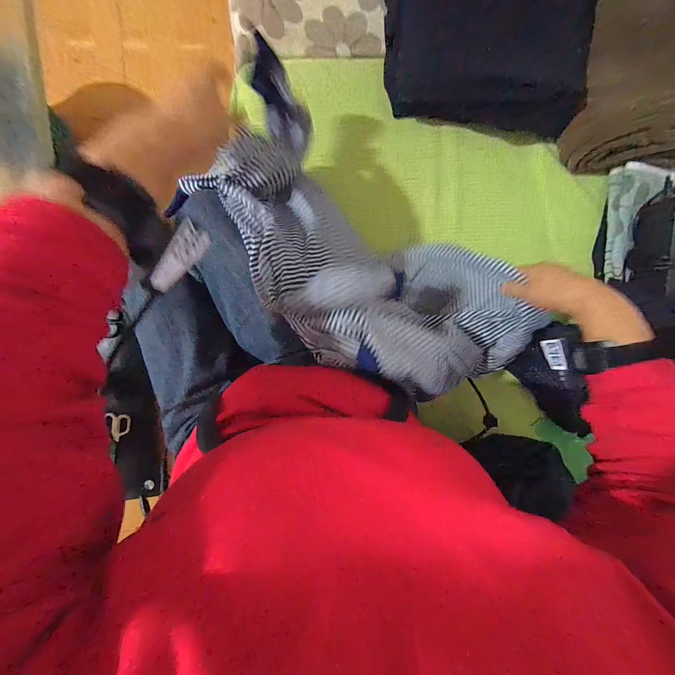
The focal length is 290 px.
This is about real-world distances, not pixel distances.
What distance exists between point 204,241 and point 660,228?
67.7cm

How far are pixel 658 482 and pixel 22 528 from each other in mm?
458

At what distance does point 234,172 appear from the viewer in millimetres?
376

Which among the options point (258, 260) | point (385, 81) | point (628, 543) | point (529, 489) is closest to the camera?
point (628, 543)

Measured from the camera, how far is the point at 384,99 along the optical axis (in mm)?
490

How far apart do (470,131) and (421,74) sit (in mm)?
125

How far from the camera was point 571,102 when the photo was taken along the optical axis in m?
0.46

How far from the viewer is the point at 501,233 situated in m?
0.51

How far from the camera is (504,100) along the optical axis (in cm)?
46.8

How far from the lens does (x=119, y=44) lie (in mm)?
855

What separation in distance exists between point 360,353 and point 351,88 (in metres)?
0.48

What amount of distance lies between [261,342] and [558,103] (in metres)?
0.60

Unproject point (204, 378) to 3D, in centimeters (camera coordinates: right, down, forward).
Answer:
(-19.1, 5.9, 41.5)

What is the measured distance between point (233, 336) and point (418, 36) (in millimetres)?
535

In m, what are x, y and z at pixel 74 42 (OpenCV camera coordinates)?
(-0.755, -0.849, 0.830)

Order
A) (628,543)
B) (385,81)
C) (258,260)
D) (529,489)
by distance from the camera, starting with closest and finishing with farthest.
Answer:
1. (628,543)
2. (258,260)
3. (529,489)
4. (385,81)

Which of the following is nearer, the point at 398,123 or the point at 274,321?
the point at 274,321

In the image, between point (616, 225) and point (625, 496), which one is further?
point (616, 225)

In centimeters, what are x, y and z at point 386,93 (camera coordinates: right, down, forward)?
(8.3, -41.3, 48.9)

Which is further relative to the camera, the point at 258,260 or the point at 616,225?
the point at 616,225

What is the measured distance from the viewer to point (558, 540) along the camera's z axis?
0.609 ft

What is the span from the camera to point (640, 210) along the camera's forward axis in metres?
0.48

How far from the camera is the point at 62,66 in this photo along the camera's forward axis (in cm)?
79.4
